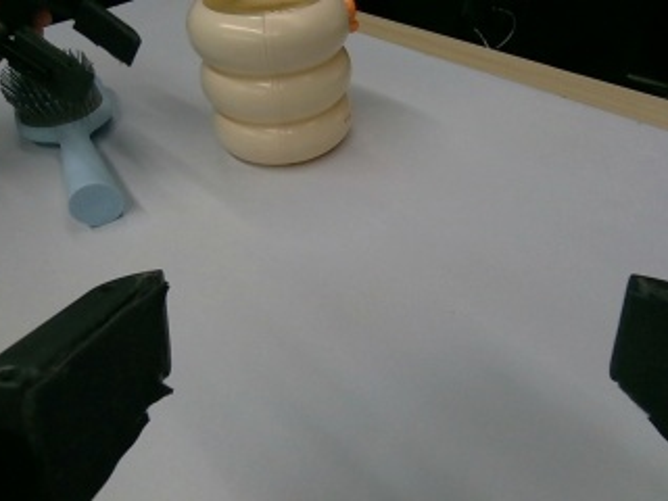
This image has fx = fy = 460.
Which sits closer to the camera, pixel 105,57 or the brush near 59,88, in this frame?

The brush near 59,88

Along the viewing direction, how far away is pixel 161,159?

33.9 cm

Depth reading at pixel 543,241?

25.5 cm

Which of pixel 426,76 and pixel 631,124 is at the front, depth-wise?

Pixel 631,124

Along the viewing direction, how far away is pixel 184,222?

28.8 cm

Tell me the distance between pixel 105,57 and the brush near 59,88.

16.4 cm

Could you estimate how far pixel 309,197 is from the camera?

29.7 cm

